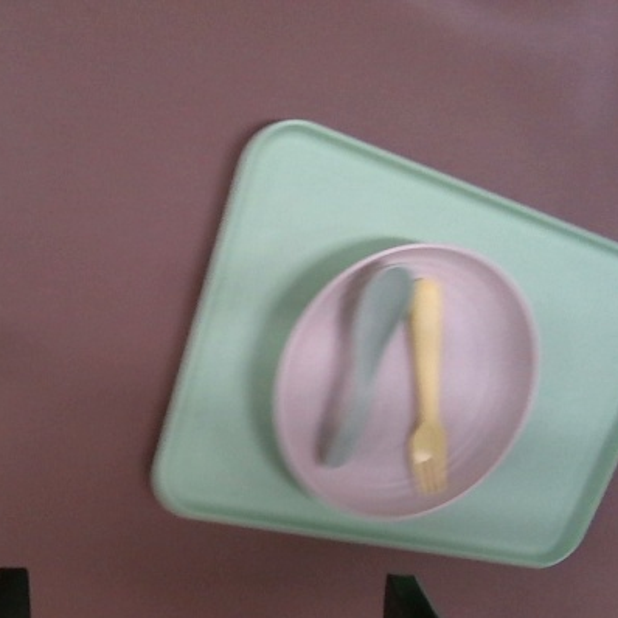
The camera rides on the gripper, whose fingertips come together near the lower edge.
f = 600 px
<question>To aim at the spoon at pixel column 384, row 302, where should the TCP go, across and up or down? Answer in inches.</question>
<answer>4.0 inches to the right, then 3.6 inches up</answer>
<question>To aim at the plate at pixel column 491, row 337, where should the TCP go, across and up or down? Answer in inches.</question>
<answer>7.3 inches to the right, then 2.7 inches up</answer>
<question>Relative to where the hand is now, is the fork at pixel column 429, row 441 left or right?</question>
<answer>Right</answer>
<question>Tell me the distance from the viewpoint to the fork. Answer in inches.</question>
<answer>17.2 inches</answer>
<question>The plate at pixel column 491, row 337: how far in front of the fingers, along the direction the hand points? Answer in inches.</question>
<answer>10.7 inches</answer>
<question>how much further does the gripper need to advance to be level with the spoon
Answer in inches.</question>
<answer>9.5 inches</answer>
